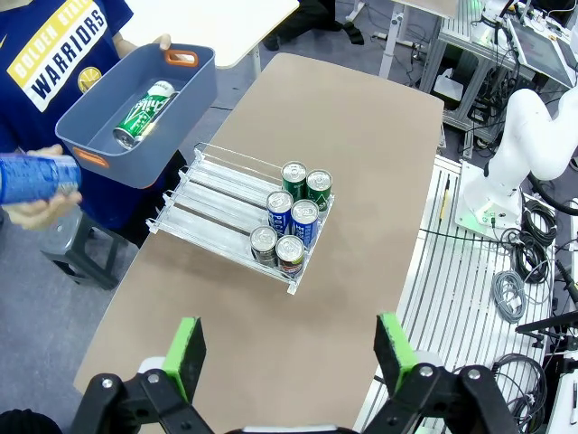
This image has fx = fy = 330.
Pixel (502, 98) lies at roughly 1.929 m from the camera.
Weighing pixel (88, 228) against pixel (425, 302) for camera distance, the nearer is pixel (425, 302).
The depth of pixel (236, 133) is 0.872 m.
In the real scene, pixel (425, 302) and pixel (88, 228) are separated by 1.453 m, point to point.
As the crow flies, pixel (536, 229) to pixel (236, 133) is 0.991 m.
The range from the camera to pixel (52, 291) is 1.548 m.
